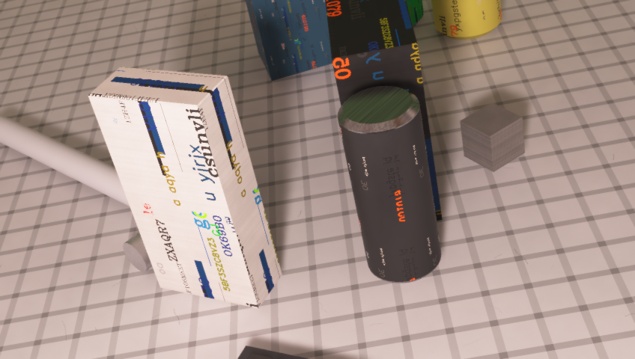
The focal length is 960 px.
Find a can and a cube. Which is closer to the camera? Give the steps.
Can: at (391, 182), depth ≈ 61.5 cm
Cube: at (493, 137), depth ≈ 73.8 cm
Compare the depths: 61.5 < 73.8
Closer to the camera: can
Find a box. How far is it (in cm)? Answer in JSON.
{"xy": [189, 182], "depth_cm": 62.6}
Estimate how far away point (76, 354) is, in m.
0.67
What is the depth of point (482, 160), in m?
0.76
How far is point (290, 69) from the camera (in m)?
0.94
